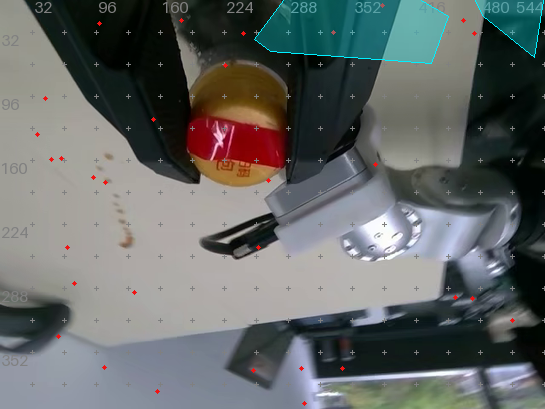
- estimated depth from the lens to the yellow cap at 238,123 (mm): 80
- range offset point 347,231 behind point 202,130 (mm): 64
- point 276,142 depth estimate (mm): 84
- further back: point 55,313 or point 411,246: point 55,313
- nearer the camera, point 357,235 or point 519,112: point 357,235
